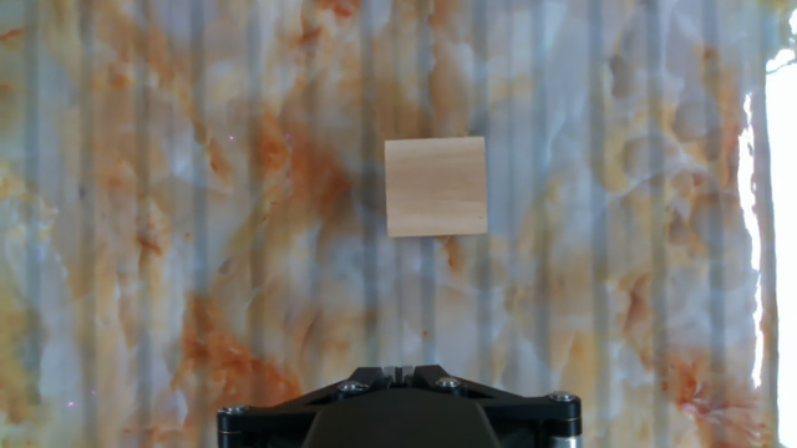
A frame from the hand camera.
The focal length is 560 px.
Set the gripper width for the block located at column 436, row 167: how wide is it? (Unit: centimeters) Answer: 6.0 centimeters
